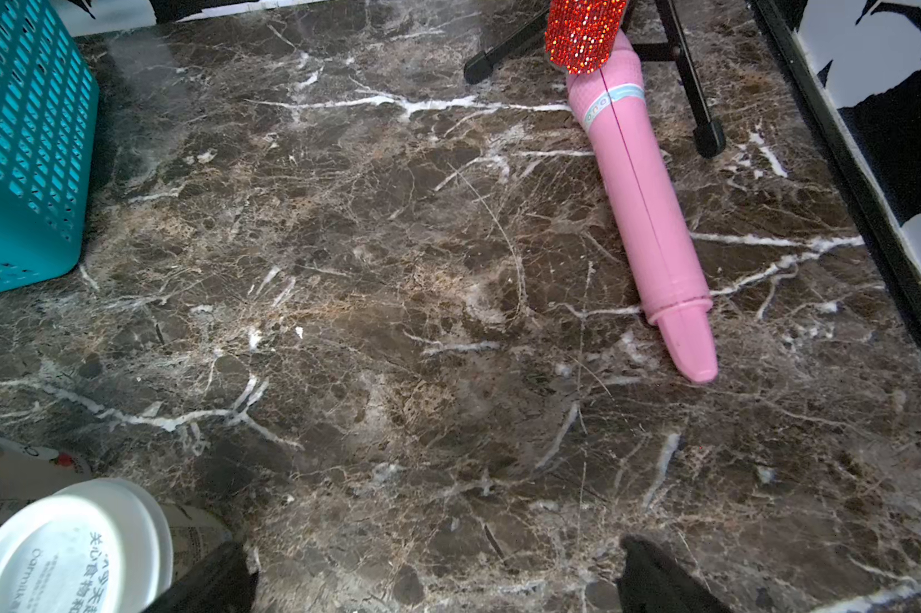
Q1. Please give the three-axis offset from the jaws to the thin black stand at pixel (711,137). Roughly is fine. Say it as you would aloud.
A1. Right nineteen centimetres / up nine centimetres / forward twenty-two centimetres.

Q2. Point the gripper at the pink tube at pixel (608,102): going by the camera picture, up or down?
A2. Up.

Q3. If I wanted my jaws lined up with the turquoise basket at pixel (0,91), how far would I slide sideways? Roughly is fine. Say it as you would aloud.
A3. Left twenty-seven centimetres.

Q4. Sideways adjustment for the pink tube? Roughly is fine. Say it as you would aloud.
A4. Right eleven centimetres.

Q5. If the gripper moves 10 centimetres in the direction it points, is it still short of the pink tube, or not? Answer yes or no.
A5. Yes.

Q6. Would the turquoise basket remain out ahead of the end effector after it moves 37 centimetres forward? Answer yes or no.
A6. No.

